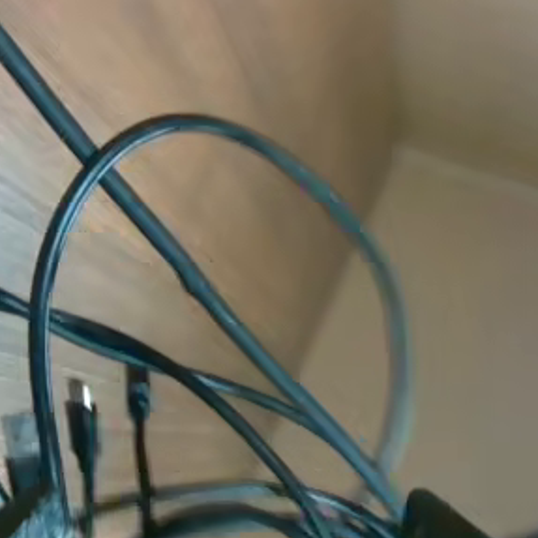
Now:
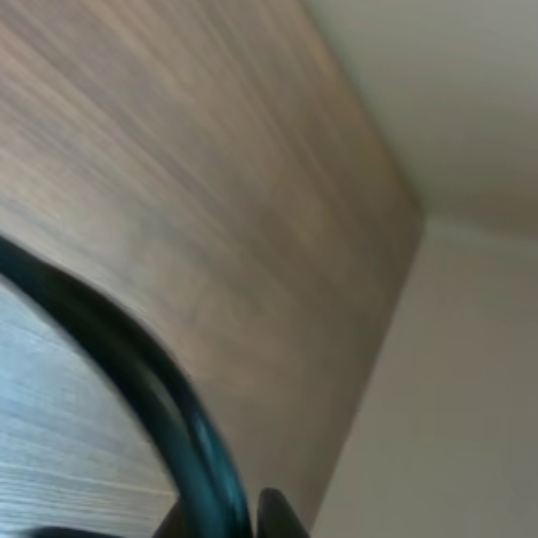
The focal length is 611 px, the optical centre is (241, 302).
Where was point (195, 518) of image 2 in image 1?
on the gripper
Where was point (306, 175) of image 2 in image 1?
[338, 96]
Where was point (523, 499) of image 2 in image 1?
[469, 421]
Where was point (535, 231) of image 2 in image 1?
[506, 170]
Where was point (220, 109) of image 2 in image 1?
[295, 16]
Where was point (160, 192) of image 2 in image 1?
[234, 110]
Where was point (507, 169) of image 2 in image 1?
[509, 109]
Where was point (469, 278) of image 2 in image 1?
[435, 209]
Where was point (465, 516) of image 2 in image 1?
[415, 435]
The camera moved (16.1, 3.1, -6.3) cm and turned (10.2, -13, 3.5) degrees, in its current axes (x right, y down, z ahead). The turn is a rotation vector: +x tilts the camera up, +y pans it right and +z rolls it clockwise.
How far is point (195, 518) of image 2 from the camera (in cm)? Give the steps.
Match in image 1: it moves with the camera, so can't triangulate
Depth ≈ 8.2 cm
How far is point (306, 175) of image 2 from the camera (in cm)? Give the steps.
Match in image 1: (338, 96)
Lens distortion: small
Corrected for the turn = (338, 96) rotated by (-10.2, 13, -3.5) degrees = (470, 193)
Shift in x = 470 - 306 = 164 px
Pixels from centre = 470 - 241 = 229 px
Depth = (focal length × move right - pixels from centre × move ahead) / shift = (611 × 16.1 - 229 × (-6.3)) / 164 = (9837.1 - (-1442.7)) / 164 = 11279.8 / 164 = 68.8 cm
